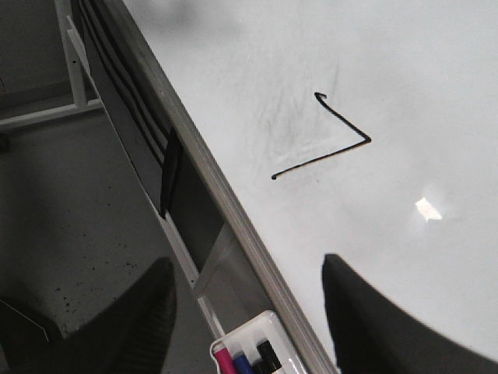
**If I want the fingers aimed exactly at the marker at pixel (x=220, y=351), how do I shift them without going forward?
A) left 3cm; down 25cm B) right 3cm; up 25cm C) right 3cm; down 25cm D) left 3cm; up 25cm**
A)

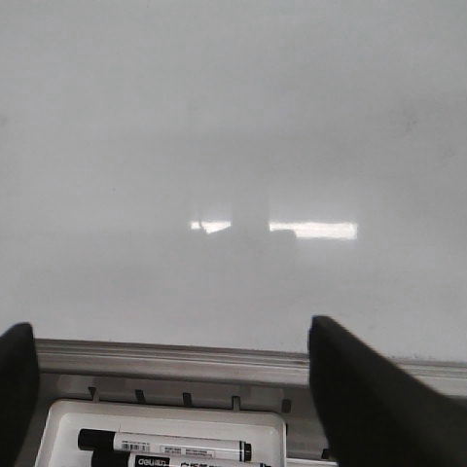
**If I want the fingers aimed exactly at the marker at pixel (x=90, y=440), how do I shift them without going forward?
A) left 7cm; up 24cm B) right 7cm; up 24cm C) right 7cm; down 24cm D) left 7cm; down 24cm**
D)

